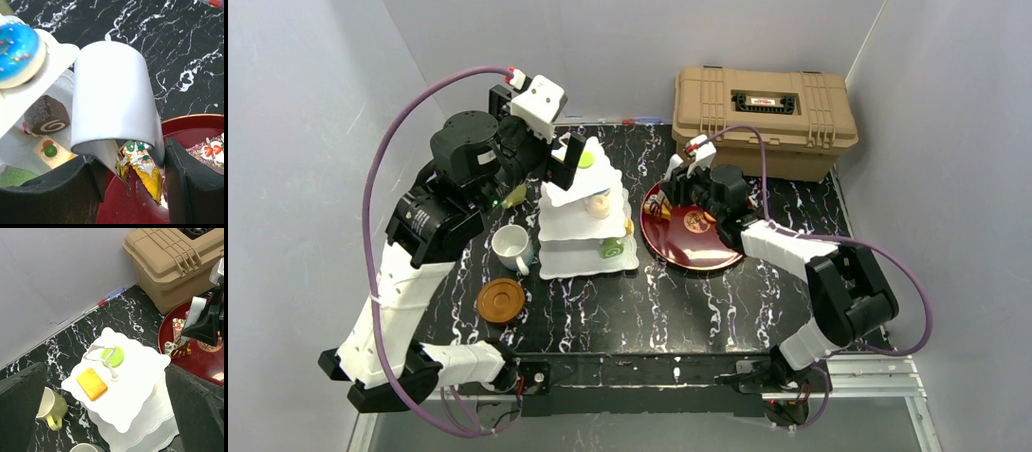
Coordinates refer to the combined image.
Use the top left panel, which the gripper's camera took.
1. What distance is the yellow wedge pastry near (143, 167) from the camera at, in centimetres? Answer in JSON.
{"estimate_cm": 22.2}
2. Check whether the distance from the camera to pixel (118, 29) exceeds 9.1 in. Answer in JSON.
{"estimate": true}
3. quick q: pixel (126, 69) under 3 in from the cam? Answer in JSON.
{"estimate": false}
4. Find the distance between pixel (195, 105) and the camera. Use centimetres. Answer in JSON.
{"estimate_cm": 32.2}
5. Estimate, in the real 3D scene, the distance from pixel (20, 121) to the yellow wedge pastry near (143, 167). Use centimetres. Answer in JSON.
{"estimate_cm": 23.4}
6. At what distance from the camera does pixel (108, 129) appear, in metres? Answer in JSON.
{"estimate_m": 0.094}
